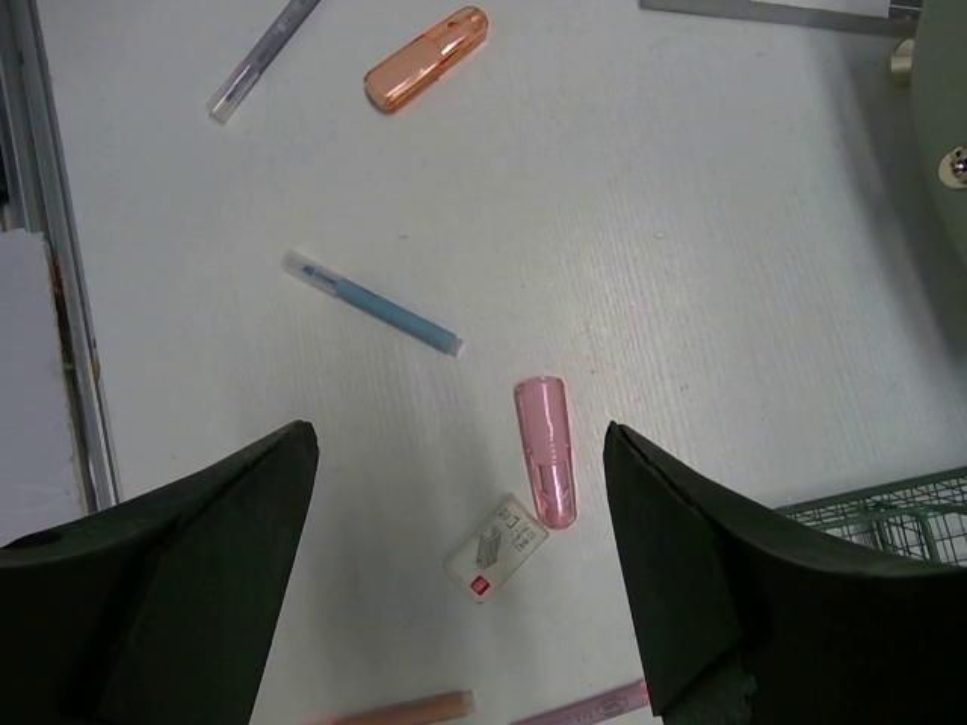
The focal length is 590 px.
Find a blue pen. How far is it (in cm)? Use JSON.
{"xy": [296, 265], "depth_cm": 35.9}
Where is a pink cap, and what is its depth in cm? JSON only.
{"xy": [541, 407], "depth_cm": 33.4}
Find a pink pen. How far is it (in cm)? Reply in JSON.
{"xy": [629, 698], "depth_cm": 32.4}
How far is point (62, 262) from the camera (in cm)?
37.3
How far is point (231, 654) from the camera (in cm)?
10.1
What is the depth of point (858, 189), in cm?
34.2
